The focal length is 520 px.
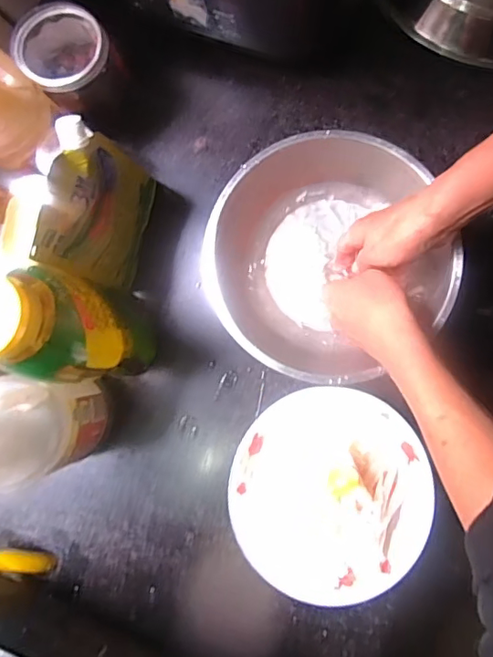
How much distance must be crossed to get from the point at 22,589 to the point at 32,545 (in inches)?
1.73

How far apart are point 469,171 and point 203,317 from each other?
307mm

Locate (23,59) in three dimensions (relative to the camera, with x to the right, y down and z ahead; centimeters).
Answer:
(-20.2, -25.4, 47.9)

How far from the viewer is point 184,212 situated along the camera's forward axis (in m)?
0.577

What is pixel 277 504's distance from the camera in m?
0.529

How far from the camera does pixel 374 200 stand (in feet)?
1.740

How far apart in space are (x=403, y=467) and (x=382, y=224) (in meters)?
0.237

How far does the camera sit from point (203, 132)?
22.26 inches

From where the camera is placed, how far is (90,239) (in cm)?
48.3

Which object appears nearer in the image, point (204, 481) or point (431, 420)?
point (431, 420)

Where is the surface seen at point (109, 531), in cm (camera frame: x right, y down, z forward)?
(-12.4, 18.5, 57.0)

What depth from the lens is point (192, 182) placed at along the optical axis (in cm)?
57.3

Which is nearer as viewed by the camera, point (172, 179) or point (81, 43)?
point (81, 43)

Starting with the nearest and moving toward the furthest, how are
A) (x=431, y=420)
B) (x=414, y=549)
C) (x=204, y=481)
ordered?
1. (x=431, y=420)
2. (x=414, y=549)
3. (x=204, y=481)

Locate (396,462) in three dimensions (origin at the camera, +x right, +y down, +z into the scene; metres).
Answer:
(0.151, 0.122, 0.518)

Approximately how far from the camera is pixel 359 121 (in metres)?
0.546

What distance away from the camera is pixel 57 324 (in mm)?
386

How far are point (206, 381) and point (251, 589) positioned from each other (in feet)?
0.633

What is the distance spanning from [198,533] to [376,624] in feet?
0.613

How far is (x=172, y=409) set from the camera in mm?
565

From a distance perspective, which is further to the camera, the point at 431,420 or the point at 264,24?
the point at 264,24

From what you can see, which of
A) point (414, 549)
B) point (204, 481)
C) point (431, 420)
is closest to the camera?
point (431, 420)

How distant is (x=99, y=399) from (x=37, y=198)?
0.194 meters
